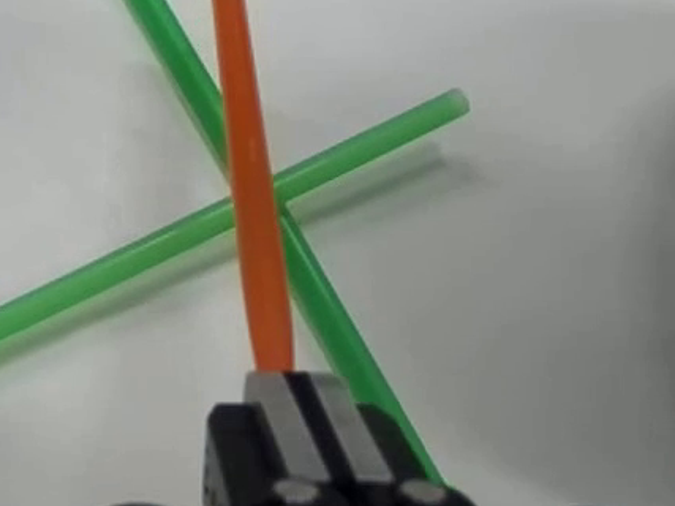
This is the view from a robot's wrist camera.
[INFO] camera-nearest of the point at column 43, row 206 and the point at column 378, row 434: The point at column 378, row 434.
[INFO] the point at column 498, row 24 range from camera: 34 cm.
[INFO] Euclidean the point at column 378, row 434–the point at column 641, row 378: 16 cm.
